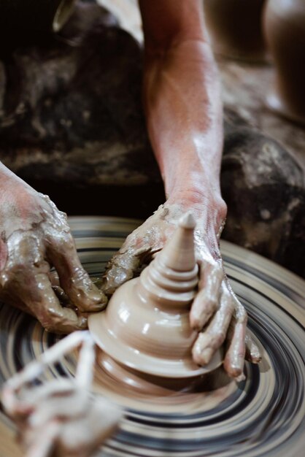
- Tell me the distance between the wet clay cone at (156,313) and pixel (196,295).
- About 47 mm.
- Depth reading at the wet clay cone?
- About 910 mm.
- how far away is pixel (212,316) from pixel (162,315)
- About 54 mm.
